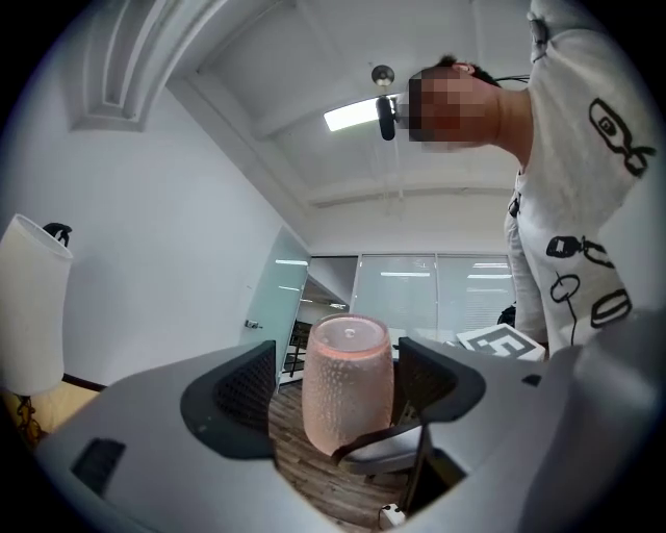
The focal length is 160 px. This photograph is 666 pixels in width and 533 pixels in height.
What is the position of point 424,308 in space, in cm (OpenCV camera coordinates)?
(107.4, 52.4, 172.6)

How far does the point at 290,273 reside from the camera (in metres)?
2.288

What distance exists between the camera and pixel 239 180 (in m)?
1.498

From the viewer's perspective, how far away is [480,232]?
1.796 m

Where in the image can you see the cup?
(349, 383)

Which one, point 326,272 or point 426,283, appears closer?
point 426,283

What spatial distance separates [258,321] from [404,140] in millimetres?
2971

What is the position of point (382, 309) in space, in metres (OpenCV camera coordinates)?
(0.596, 0.562, 1.912)

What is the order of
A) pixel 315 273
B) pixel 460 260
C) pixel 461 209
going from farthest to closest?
pixel 315 273, pixel 461 209, pixel 460 260

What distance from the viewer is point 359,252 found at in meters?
2.384

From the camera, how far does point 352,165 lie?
7.191 ft

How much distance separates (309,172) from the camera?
7.932 ft

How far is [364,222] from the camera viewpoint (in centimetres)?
262.6

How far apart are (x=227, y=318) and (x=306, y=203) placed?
2.307m

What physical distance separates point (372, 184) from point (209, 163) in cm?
224.3

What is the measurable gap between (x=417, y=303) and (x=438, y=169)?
1973 mm

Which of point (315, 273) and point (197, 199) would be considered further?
point (315, 273)

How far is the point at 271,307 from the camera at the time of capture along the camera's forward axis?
1939 millimetres
